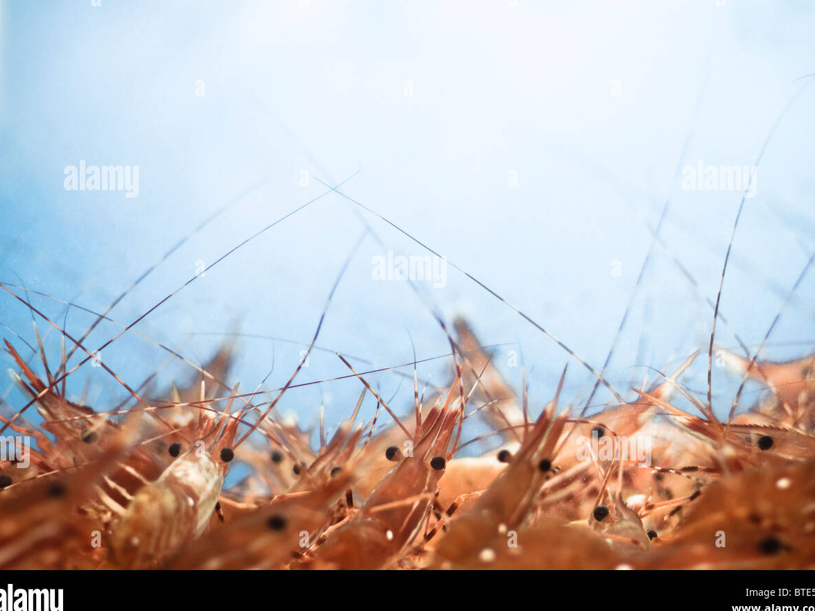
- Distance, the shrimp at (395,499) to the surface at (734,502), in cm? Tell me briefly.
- Somewhere around 12.0 centimetres.
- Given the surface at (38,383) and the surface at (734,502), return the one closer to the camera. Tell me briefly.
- the surface at (734,502)
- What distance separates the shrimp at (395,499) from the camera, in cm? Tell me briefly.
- Approximately 26.7 centimetres.
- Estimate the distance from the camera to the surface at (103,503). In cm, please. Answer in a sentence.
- That's 27.0 centimetres.
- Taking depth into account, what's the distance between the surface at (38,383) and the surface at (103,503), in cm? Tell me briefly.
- 5.4 centimetres
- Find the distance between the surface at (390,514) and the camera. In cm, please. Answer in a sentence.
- I'd say 25.8 centimetres.
